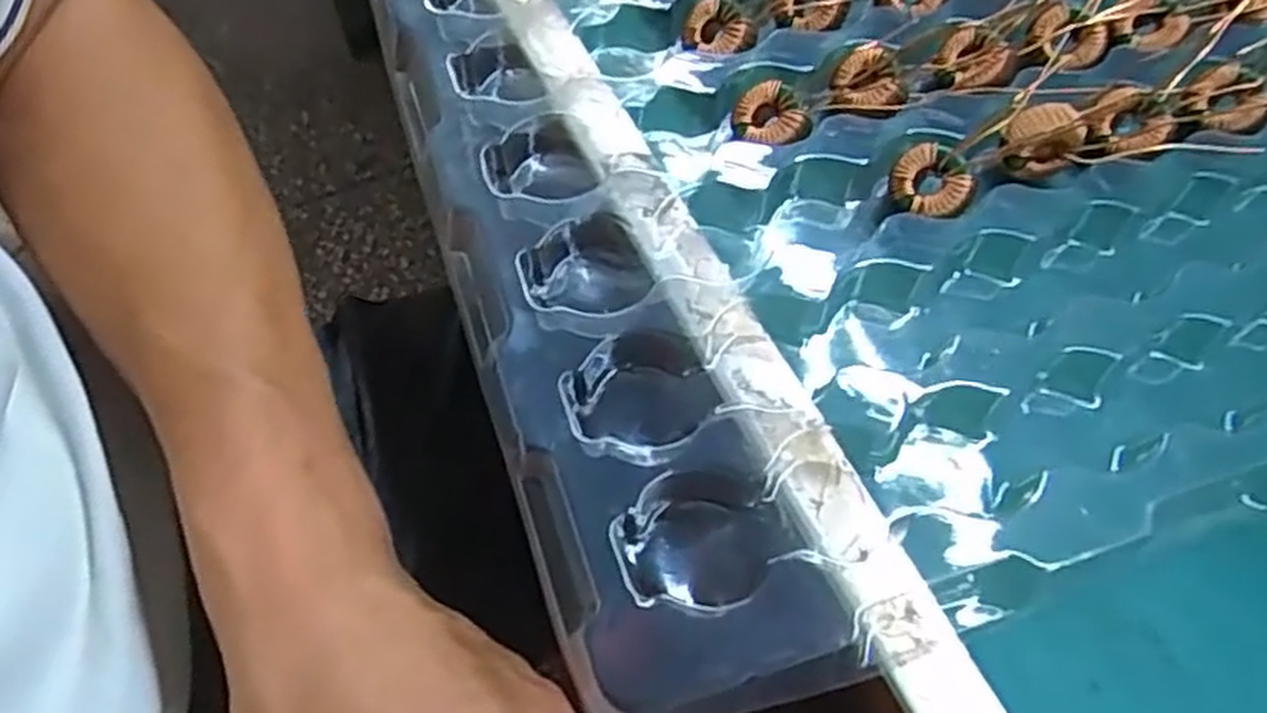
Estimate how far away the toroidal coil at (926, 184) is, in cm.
24.7
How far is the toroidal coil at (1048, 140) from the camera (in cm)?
25.5
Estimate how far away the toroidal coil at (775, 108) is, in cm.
26.0
